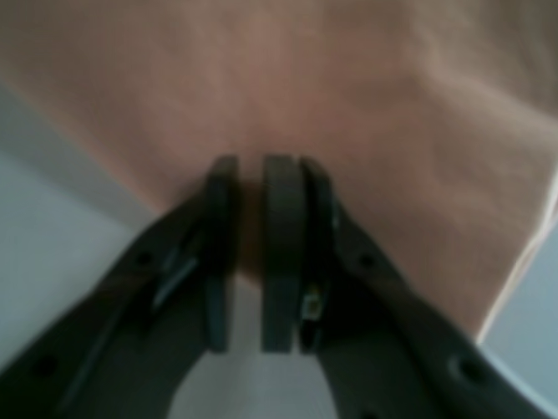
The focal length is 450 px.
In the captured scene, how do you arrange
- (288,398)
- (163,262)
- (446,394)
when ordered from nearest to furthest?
(446,394)
(163,262)
(288,398)

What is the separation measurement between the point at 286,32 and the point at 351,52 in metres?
0.02

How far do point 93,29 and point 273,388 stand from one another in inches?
4.26

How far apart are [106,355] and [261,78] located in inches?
3.42

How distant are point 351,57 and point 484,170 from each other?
0.05m

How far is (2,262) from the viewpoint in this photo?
4.22 inches

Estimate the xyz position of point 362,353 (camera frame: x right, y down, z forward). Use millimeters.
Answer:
(15, 26, 81)

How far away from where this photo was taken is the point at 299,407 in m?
0.12

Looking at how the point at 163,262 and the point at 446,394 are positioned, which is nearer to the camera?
the point at 446,394

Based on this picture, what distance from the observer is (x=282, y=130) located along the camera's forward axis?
124 mm

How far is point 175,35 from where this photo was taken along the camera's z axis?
12.8cm

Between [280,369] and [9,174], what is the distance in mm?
85

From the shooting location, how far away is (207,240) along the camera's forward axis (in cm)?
9.1

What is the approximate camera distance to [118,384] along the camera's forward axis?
0.07 metres

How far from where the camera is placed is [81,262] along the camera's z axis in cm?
11.2

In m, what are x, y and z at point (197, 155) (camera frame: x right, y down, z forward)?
(-0.022, -0.014, 0.121)

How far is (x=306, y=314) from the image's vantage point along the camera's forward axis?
96mm

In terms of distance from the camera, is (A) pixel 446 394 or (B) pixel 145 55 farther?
(B) pixel 145 55

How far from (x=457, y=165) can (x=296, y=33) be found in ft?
0.19

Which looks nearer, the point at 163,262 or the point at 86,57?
the point at 163,262

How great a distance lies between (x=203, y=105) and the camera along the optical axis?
12.5cm

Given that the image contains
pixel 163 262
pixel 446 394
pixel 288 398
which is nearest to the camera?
pixel 446 394

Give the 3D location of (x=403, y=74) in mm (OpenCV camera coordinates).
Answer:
(34, -37, 127)
